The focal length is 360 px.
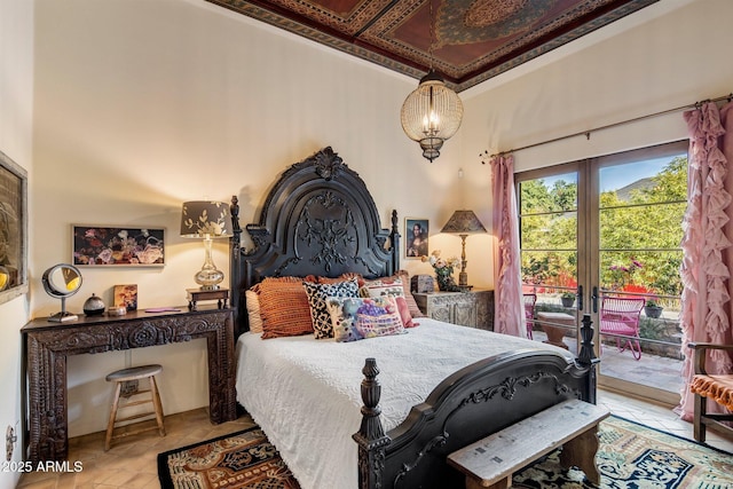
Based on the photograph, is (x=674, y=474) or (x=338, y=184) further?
(x=338, y=184)

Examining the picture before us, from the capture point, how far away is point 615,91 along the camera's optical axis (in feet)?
11.3

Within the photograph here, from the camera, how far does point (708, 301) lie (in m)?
2.79

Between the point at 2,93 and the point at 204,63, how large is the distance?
1561mm

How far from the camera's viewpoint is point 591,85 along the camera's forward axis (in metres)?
3.61

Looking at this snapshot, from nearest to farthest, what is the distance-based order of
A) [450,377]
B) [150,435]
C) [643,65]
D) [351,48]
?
[450,377]
[150,435]
[643,65]
[351,48]

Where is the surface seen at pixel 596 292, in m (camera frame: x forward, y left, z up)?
(3.62, -2.29, -0.48)

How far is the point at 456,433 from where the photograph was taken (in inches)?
68.4

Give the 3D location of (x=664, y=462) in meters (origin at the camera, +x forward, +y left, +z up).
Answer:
(2.33, -1.92, -1.40)

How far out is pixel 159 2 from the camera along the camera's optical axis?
3.00 metres

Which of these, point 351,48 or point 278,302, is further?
point 351,48

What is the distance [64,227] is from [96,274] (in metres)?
0.40

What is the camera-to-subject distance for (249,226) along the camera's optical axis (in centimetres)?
332

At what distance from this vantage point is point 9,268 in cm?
193

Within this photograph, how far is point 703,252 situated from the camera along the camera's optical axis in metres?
2.80

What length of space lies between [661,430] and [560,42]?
360 centimetres

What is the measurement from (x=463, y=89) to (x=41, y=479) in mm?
5425

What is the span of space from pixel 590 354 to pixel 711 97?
2.31 meters

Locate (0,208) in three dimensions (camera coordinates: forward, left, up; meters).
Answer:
(1.82, 1.83, 0.18)

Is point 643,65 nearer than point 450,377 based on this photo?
No

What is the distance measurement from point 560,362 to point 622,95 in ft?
8.81

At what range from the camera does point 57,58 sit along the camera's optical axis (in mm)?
2627

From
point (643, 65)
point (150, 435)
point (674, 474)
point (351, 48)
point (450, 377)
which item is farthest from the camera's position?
point (351, 48)
